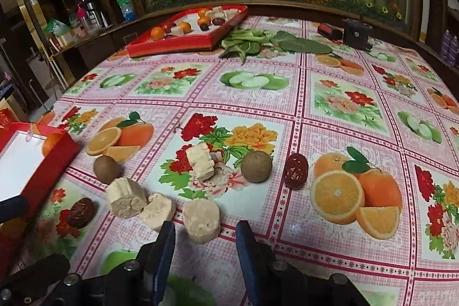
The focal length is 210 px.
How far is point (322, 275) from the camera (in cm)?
10.1
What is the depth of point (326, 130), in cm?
16.5
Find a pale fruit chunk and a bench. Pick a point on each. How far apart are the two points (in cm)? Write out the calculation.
Pale fruit chunk: at (201, 224), depth ≈ 12.4 cm
Bench: at (307, 246), depth ≈ 11.4 cm
Difference in the image plane ≈ 6.9 cm
Depth difference = 12.4 − 11.4 = 1.0 cm
Distance = √(difference in the image plane² + depth difference²) = √(6.9² + 1.0²) = 7.0 cm
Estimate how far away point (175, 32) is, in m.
0.363
